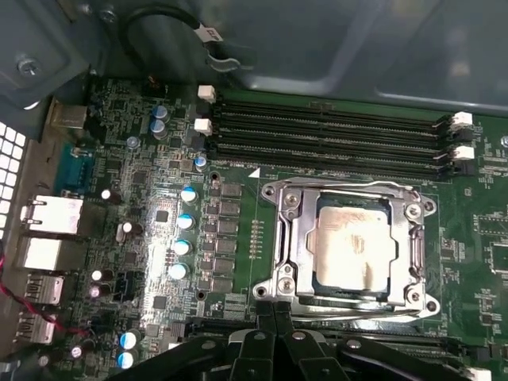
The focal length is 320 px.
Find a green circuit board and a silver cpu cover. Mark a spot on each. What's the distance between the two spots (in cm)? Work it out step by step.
Green circuit board: at (466, 234), depth ≈ 18.2 cm
Silver cpu cover: at (350, 248), depth ≈ 17.0 cm
Gap in the image plane ≈ 7.2 cm
Depth gap = 18.2 − 17.0 = 1.2 cm
Distance = √(gap in the image plane² + depth gap²) = √(7.2² + 1.2²) = 7.3 cm
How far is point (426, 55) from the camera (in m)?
0.153
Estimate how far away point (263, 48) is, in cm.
16.3
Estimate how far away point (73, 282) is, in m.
0.162
